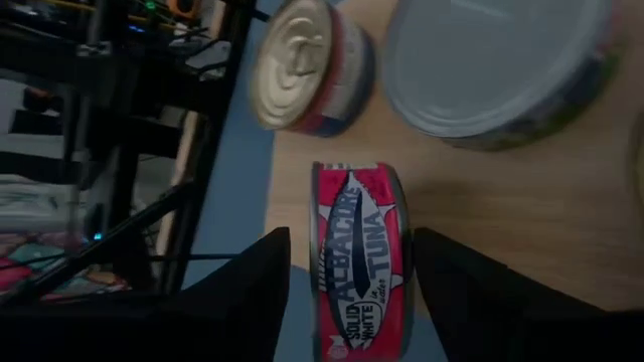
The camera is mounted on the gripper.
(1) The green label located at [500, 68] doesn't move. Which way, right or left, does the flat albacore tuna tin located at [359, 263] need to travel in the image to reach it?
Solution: right
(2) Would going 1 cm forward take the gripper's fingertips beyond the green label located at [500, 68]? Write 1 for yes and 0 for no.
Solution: 0
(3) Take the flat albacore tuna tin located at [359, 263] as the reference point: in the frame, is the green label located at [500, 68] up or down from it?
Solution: up
